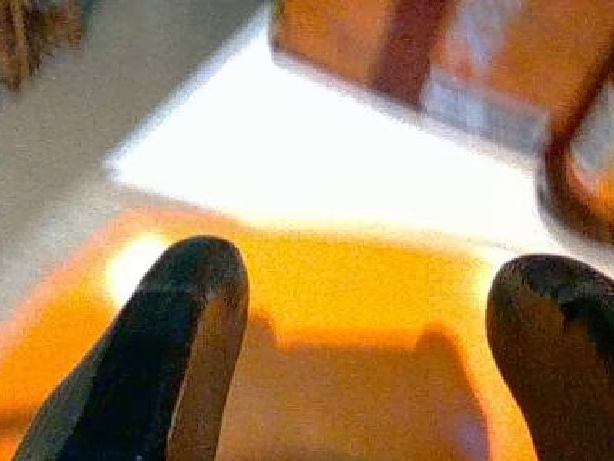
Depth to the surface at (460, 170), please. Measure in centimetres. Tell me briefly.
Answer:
Close to 32.4 cm.
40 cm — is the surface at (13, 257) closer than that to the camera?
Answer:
Yes.
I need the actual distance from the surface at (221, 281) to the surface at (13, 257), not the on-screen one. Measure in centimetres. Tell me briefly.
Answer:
Best guess: 17.5 cm.
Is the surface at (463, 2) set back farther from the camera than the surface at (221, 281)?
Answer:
Yes.
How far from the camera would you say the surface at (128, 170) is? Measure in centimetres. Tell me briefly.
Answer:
Close to 28.1 cm.
